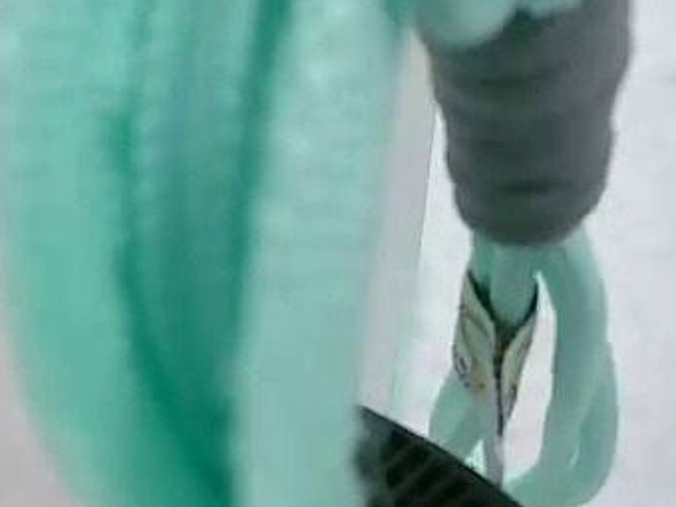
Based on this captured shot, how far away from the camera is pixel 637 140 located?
0.246 meters

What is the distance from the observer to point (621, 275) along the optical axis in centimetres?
23.3

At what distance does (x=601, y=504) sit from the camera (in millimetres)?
213

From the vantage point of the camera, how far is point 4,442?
0.232m
